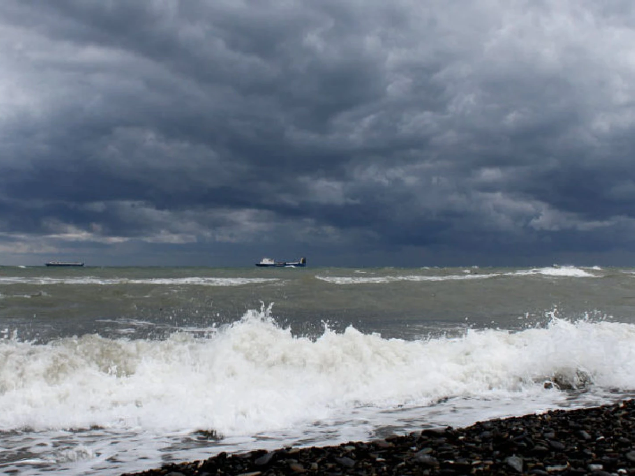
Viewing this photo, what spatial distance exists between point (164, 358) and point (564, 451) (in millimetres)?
6498

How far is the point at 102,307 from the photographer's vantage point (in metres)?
20.1

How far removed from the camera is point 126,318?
56.0ft

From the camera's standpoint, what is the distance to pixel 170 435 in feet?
20.9

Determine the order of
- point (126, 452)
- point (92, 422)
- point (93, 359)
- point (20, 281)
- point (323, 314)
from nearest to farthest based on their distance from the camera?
point (126, 452), point (92, 422), point (93, 359), point (323, 314), point (20, 281)

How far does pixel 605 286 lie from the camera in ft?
111

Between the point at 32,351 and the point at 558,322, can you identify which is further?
the point at 558,322

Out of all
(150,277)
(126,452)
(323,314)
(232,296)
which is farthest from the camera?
(150,277)

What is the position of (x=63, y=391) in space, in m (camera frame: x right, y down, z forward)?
(-3.71, 2.24, 7.76)

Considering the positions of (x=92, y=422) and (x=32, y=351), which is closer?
(x=92, y=422)

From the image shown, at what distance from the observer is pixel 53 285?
32974mm

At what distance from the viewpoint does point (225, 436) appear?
6390mm

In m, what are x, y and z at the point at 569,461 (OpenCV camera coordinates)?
(2.17, 1.93, 4.84)

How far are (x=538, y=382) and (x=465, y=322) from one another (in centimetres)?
772

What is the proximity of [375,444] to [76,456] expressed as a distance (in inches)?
121

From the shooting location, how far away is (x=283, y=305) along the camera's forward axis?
22487mm

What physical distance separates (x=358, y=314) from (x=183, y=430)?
1328cm

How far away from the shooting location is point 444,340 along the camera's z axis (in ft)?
41.0

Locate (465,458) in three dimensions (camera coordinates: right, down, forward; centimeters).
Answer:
(129, 194, 488)

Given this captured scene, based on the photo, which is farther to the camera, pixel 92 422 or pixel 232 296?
pixel 232 296

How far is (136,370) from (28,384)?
159cm

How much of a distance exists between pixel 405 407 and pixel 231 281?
117 feet

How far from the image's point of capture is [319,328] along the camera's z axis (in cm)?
1582
